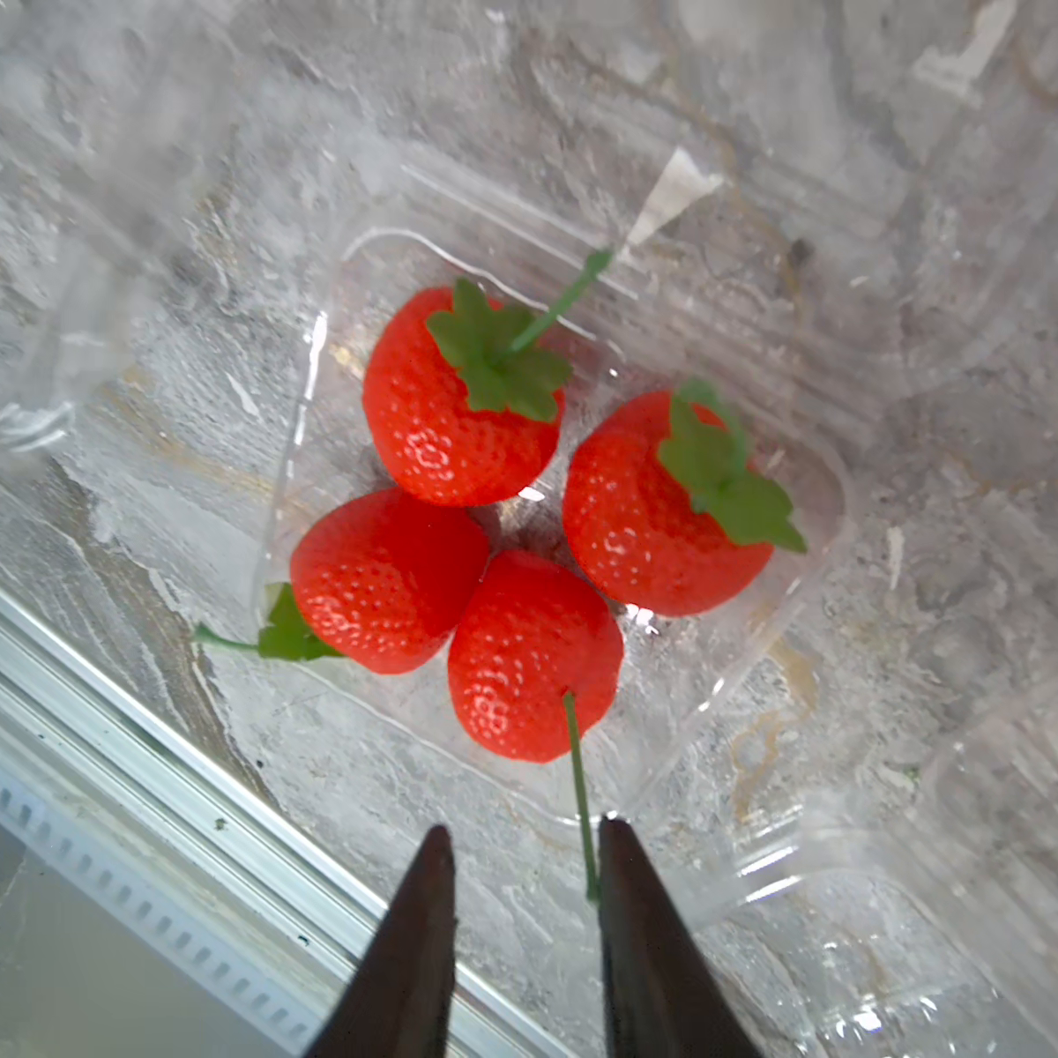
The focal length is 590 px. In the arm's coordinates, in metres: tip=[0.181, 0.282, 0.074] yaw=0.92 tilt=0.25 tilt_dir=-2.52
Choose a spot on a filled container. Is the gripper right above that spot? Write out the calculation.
Filled container: pixel (693, 678)
Going straight down, the gripper lands at: (581, 699)
Error right in the image ≈ 0.025 m
Error up in the image ≈ -0.010 m, after correcting for the viewing angle (in raw pixels, the point is above the landing spot)
Image right, in the arm's axes = (cos(yaw), sin(yaw)) = (cos(0.92), sin(0.92)) = (0.606, 0.796)
Image up, in the arm's axes = (-sin(yaw), cos(yaw)) = (-0.796, 0.606)
Move = error right × image right + error up × image up = 0.025 × (0.606, 0.796) + (-0.010) × (-0.796, 0.606) = (0.023, 0.014) m
New position = tip + move = (0.181, 0.282) + (0.023, 0.014) = (0.204, 0.296) m
Length of the move = √(0.023² + 0.014²) = 0.027 m
Lined up (within 0.02 m)? 0.027 ≥ 0.02, so no
